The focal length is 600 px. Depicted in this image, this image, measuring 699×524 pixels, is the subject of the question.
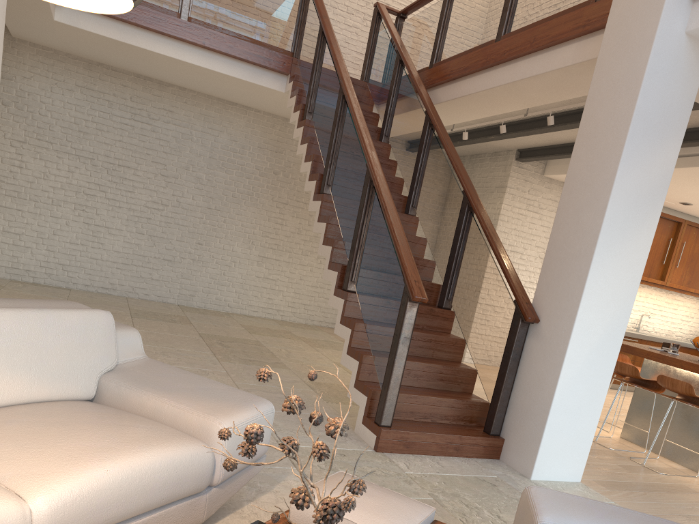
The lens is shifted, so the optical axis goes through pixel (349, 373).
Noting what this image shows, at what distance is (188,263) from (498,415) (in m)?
5.67

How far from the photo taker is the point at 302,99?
6505 mm

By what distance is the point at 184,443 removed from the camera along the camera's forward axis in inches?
86.5

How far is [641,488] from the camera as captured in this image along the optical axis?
4.31 m

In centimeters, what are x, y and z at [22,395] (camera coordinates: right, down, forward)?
(-125, 9, 227)

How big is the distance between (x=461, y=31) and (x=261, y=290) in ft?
14.6

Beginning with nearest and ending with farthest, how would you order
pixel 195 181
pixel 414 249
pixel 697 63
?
pixel 697 63
pixel 414 249
pixel 195 181

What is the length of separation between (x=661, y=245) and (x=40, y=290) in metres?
8.76

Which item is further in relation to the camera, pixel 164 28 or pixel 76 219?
pixel 76 219

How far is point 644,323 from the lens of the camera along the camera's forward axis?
9.87m

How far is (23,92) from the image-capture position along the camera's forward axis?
23.6 ft

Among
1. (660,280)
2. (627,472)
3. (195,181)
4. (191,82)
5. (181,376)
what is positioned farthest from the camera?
(660,280)

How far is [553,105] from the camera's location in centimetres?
594

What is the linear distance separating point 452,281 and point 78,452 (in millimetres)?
3677

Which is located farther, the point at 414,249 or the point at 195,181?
the point at 195,181

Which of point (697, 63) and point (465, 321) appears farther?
point (465, 321)

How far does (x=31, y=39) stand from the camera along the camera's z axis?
6.95 m

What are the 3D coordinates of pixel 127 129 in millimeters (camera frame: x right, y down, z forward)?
(-2872, -3160, 7717)

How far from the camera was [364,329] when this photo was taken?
446cm

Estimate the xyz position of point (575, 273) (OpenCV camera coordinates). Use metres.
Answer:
(1.45, -0.63, 3.81)

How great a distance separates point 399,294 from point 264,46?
4.40 m

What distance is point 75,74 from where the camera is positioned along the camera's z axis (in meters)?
7.35

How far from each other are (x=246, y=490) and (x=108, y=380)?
2.73 feet
